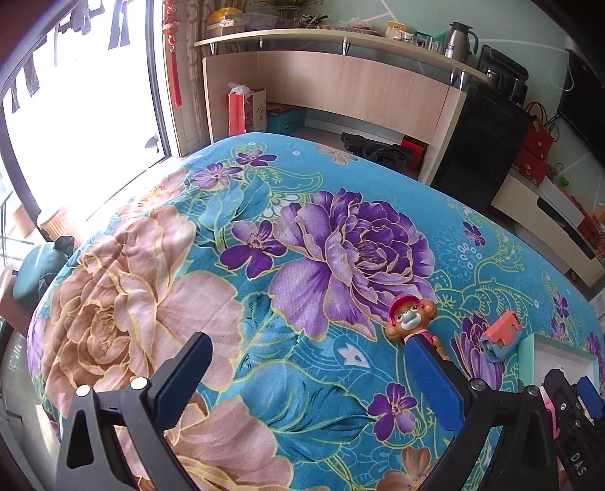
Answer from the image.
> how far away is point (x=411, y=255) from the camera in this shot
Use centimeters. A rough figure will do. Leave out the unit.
26
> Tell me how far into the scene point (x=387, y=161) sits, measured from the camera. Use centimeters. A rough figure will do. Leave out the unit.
105
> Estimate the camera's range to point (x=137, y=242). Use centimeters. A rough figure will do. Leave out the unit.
21
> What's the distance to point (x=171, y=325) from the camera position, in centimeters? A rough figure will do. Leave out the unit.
18
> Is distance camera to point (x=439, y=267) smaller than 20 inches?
Yep.
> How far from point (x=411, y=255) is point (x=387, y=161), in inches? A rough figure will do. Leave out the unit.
39
